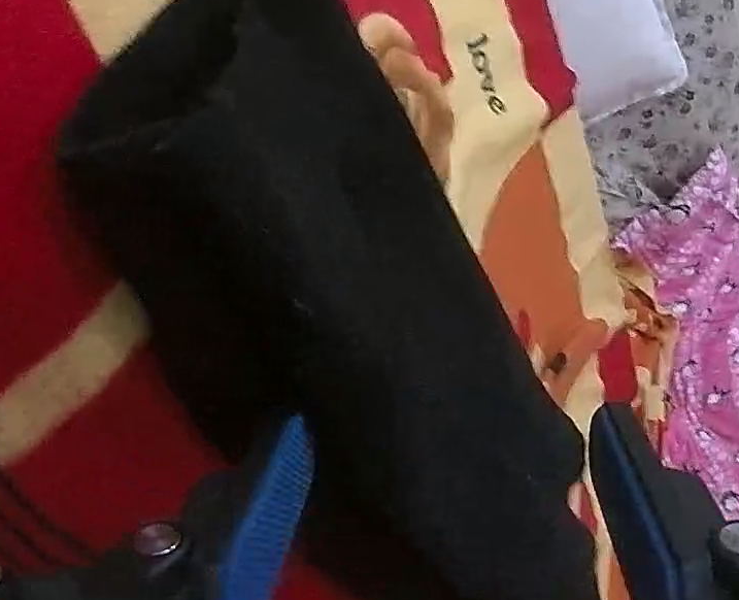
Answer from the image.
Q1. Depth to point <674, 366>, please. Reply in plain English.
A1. From the lens, point <674, 366> is about 136.4cm away.

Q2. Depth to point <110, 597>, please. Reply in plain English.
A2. From the lens, point <110, 597> is about 7.0cm away.

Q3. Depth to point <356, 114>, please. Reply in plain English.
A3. From the lens, point <356, 114> is about 17.3cm away.

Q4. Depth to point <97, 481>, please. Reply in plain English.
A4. From the lens, point <97, 481> is about 11.7cm away.

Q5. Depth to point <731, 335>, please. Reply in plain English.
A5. From the lens, point <731, 335> is about 132.4cm away.

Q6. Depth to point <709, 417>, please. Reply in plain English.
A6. From the lens, point <709, 417> is about 123.2cm away.

